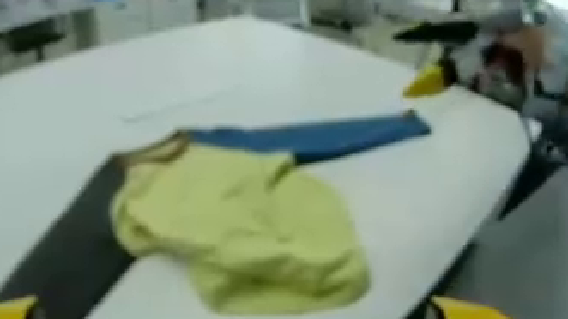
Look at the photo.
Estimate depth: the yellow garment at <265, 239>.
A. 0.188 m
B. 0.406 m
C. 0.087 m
B. 0.406 m
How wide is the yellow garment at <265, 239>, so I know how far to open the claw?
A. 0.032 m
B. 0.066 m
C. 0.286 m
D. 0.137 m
C. 0.286 m
